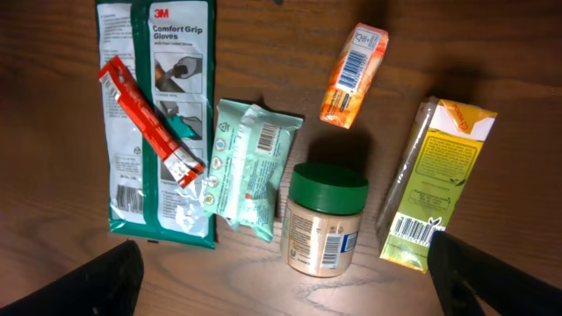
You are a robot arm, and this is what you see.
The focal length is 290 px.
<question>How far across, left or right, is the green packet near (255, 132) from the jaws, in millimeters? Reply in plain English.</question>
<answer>Around 23 mm to the left.</answer>
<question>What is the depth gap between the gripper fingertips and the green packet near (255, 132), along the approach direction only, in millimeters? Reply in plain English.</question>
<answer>Something like 179 mm.</answer>
